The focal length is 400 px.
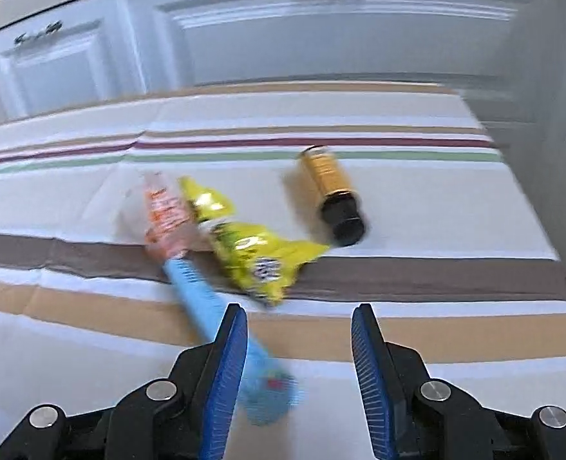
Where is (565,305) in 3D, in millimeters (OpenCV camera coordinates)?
(138, 38, 157)

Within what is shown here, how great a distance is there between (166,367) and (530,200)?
34.96 inches

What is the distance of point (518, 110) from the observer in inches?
26.35

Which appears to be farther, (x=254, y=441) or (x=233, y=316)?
(x=254, y=441)

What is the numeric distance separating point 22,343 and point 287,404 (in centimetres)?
14.7

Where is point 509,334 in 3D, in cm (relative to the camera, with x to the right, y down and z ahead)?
(10.0, 4.8, 15.3)

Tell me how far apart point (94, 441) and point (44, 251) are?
20.5 centimetres

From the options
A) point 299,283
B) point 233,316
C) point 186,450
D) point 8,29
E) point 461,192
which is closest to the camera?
point 186,450

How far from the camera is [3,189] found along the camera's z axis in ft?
0.996

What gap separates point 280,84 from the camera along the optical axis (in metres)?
0.389

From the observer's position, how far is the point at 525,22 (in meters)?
0.545

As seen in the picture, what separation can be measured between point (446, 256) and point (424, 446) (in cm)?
14.3

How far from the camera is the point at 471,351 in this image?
0.151m

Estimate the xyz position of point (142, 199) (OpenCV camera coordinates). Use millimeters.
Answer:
(-97, -21, 261)

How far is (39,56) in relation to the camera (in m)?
0.643

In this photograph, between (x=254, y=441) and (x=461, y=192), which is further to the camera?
(x=461, y=192)

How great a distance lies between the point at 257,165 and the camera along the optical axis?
276 millimetres

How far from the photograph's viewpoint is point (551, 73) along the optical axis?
0.599 metres

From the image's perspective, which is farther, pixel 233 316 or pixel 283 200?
pixel 283 200

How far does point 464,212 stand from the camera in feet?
0.708

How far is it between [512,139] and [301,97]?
0.583 m

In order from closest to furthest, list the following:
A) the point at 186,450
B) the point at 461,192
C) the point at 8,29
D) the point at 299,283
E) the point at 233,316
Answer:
the point at 186,450
the point at 233,316
the point at 299,283
the point at 461,192
the point at 8,29

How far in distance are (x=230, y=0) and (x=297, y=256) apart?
1.873 feet
